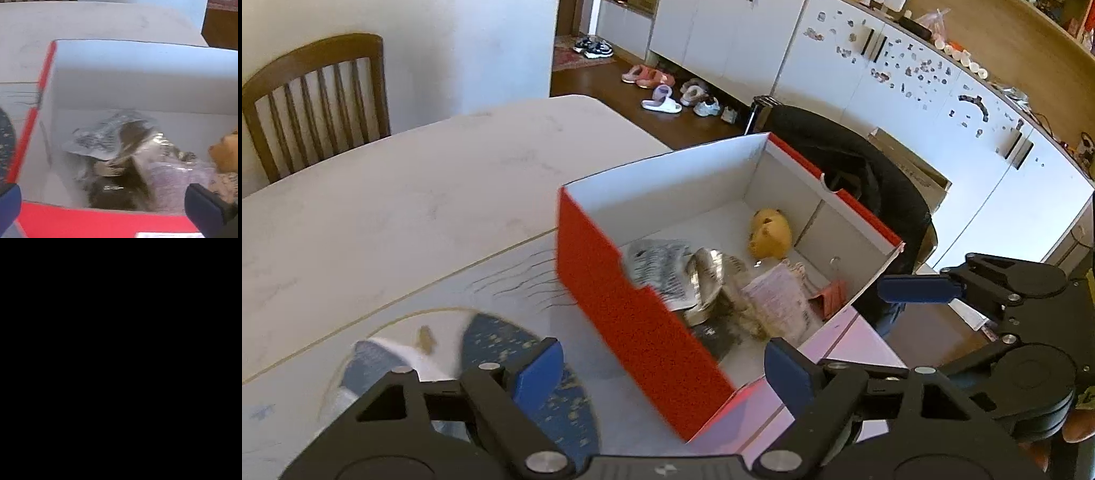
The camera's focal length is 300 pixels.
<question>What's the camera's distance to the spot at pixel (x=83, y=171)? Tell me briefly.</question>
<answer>Depth: 33.1 cm.</answer>
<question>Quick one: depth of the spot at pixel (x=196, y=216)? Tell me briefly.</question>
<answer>Roughly 11.7 cm from the viewpoint.</answer>
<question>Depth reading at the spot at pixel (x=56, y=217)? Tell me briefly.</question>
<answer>I'd estimate 21.0 cm.</answer>
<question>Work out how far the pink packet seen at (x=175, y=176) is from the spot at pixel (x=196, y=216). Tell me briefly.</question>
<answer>I'd say 15.9 cm.</answer>
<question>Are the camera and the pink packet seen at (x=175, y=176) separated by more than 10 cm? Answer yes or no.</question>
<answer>Yes.</answer>
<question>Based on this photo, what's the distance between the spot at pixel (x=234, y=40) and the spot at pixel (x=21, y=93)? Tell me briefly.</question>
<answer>Roughly 197.8 cm.</answer>
